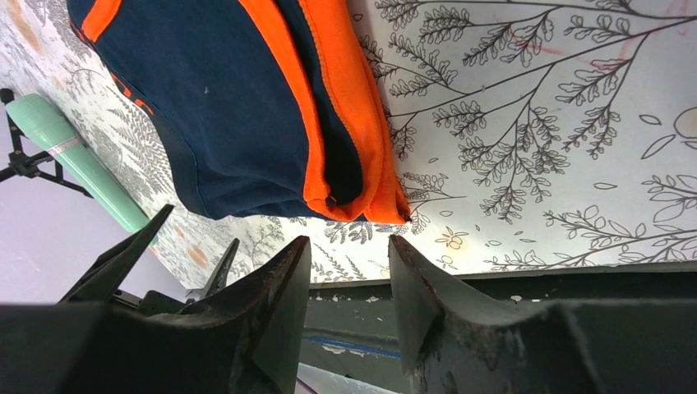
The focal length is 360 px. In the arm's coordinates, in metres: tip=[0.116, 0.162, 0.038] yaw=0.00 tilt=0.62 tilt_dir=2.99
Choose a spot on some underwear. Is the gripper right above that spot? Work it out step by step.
Underwear: at (245, 75)
Spot straight below the gripper: (373, 218)
Offset right in the image ≈ -0.075 m
Offset up in the image ≈ 0.045 m
Image right, in the arm's axes = (cos(yaw), sin(yaw)) = (cos(0.00), sin(0.00)) = (1.000, 0.000)
Image up, in the arm's axes = (-sin(yaw), cos(yaw)) = (0.000, 1.000)
Move = offset right × image right + offset up × image up = -0.075 × (1.000, 0.000) + 0.045 × (0.000, 1.000) = (-0.075, 0.045) m
New position = tip + move = (0.116, 0.162) + (-0.075, 0.045) = (0.041, 0.207) m
Distance to move = √((-0.075)² + 0.045²) = 0.087 m
Lined up (within 0.02 m)? 0.087 ≥ 0.02, so no
